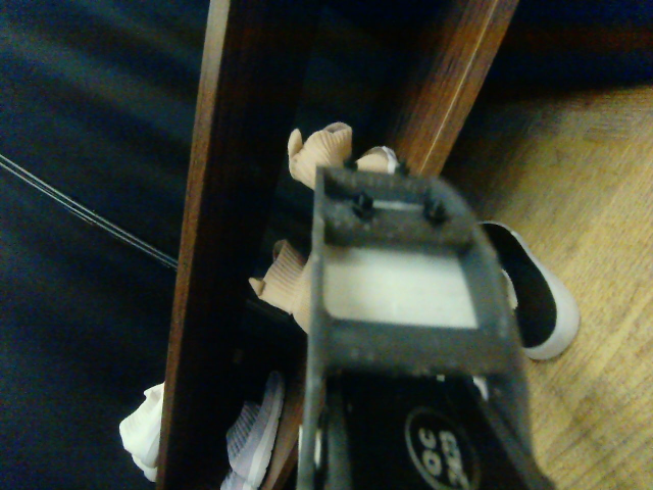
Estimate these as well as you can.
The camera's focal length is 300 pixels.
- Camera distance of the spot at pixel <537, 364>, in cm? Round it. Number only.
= 19
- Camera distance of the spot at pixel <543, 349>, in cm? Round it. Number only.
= 18
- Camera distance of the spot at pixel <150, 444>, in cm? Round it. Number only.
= 31
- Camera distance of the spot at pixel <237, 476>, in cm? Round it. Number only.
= 33
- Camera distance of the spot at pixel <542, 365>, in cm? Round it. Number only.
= 18
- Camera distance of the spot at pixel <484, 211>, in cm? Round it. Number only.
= 29
